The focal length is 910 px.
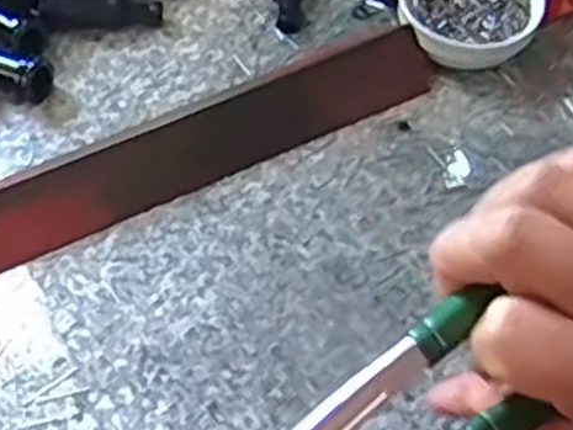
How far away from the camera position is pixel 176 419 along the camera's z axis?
376 millimetres

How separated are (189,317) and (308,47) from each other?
0.578ft

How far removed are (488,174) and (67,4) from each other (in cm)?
23.9

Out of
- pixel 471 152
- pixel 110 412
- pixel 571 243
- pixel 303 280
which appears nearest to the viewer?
pixel 571 243

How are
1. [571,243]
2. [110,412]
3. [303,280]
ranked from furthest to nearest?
[303,280], [110,412], [571,243]

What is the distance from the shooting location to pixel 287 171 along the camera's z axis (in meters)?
0.451

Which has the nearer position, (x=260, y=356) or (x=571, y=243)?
(x=571, y=243)

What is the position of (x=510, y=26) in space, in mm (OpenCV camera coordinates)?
(116, -98, 482)

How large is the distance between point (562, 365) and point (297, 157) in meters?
0.236

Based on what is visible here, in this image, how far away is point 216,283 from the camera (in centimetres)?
41.3

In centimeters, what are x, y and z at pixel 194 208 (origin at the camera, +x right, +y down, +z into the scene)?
(-4.5, -0.3, 43.8)

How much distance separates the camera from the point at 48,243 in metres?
0.423

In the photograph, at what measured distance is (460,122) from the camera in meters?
0.472

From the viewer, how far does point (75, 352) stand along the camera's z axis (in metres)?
0.391

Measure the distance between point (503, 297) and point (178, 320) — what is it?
0.189 m

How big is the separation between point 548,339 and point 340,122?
244 mm

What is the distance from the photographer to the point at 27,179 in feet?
1.371

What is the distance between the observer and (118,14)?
0.496m

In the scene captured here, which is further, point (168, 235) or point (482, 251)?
point (168, 235)

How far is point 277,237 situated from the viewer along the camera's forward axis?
0.429 m

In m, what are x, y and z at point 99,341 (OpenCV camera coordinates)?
(-0.082, 0.056, 0.395)

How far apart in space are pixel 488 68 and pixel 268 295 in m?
0.179

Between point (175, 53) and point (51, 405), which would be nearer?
point (51, 405)
